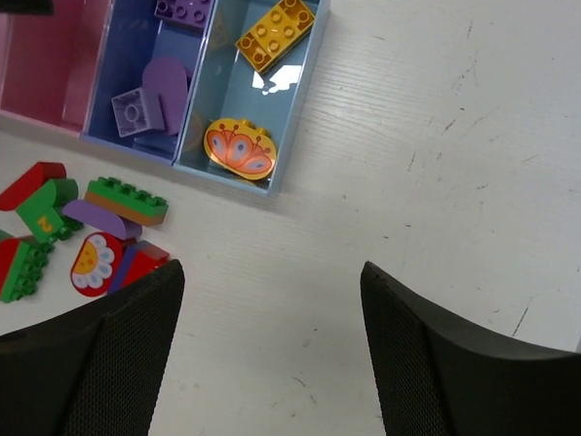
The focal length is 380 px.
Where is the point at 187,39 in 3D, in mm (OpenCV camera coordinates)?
(-92, -159, 342)

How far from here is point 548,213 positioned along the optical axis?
0.333 m

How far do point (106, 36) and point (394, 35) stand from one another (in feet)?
0.758

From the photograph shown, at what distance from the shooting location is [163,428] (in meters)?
0.384

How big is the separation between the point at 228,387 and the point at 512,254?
0.295 m

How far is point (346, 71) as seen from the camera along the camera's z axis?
337 millimetres

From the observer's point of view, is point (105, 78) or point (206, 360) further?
point (206, 360)

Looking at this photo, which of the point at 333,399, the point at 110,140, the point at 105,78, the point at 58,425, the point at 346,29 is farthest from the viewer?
the point at 333,399

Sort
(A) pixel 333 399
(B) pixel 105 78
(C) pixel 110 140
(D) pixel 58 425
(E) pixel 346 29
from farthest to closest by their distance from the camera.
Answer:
(A) pixel 333 399
(E) pixel 346 29
(C) pixel 110 140
(B) pixel 105 78
(D) pixel 58 425

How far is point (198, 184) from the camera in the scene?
357 mm

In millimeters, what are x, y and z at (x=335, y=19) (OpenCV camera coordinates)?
(39, -172, 334)

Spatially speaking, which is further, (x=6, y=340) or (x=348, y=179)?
(x=348, y=179)

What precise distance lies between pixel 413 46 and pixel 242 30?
14.9 centimetres

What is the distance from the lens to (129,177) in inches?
14.26

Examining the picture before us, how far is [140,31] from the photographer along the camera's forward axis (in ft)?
1.045

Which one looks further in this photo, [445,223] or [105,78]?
[445,223]

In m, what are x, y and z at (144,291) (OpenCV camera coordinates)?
(-0.042, 0.021, 0.109)

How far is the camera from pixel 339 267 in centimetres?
35.3

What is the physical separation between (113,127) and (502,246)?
351 millimetres

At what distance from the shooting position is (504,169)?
13.09 inches

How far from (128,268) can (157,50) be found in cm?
19.8

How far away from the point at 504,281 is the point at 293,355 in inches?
8.06

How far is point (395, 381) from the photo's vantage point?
0.100 metres
